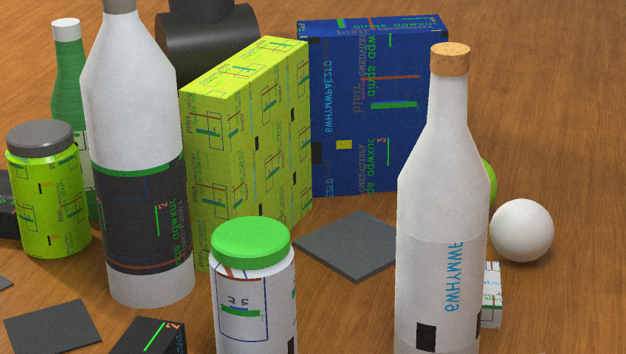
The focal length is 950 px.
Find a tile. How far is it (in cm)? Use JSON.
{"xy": [352, 246], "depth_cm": 103.0}
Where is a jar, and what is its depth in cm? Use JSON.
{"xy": [48, 189], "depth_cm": 98.5}
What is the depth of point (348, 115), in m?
1.09
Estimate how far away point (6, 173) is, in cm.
113.9
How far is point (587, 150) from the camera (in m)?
1.24
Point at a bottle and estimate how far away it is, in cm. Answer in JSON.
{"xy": [137, 161], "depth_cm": 87.2}
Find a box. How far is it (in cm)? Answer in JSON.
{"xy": [248, 139], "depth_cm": 94.4}
